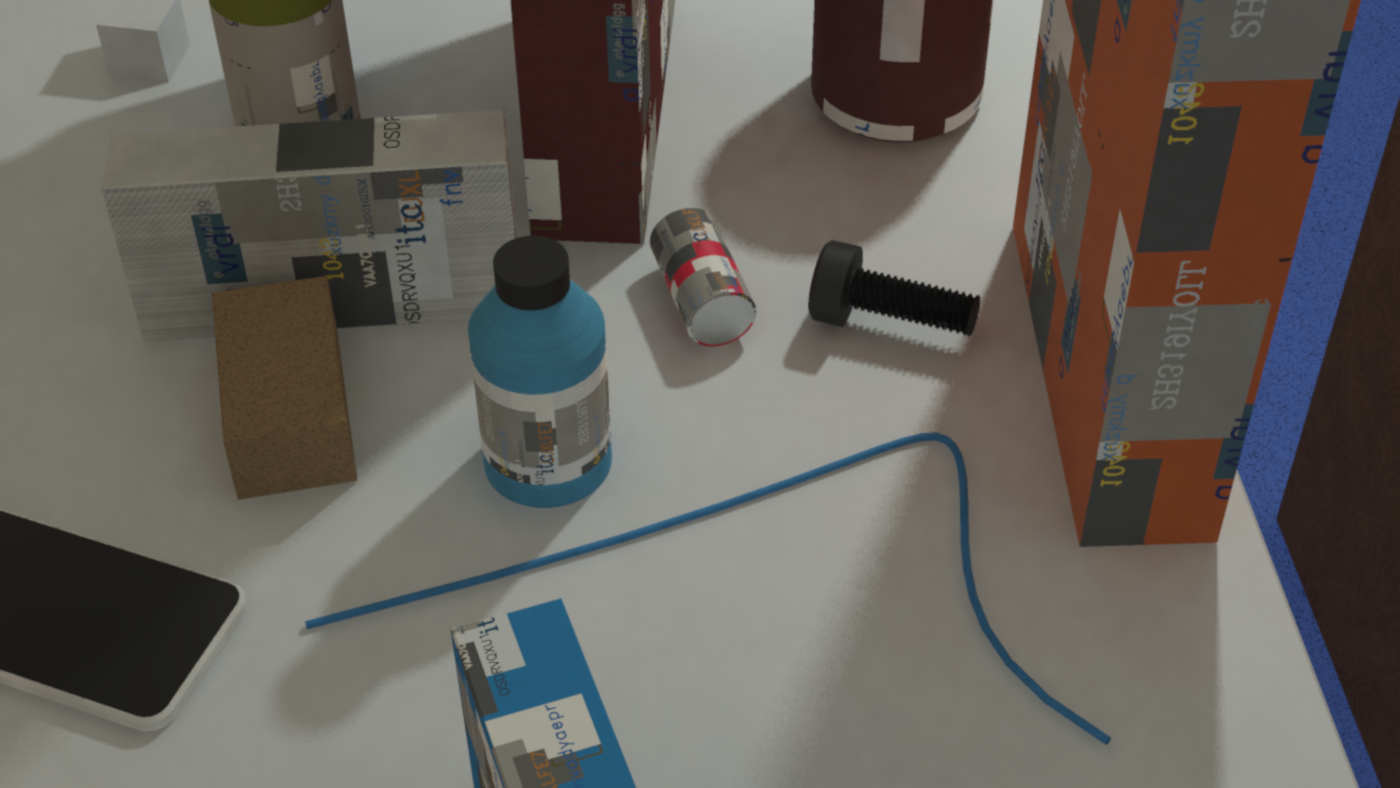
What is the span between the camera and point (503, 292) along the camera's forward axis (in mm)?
833

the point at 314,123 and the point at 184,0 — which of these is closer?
the point at 314,123

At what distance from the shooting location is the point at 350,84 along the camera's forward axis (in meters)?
1.00

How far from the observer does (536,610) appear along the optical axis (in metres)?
0.66

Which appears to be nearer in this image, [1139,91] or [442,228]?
[1139,91]

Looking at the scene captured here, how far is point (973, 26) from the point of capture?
1026 mm

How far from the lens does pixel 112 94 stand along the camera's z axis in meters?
1.10

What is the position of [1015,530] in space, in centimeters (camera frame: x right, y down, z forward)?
(13.3, 5.8, 89.0)

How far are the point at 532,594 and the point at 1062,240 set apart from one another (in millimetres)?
270

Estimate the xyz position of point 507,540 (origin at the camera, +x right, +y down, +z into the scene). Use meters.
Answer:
(-0.081, 0.062, 0.888)

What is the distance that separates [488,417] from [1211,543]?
1.006 feet

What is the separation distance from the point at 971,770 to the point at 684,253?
0.28 metres

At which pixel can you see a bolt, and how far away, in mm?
(882, 294), 956 mm

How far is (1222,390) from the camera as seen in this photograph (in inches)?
32.17

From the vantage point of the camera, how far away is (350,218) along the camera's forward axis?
930mm

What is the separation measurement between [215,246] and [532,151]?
0.497ft

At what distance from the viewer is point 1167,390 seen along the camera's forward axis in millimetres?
816

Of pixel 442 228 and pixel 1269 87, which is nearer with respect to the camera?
pixel 1269 87
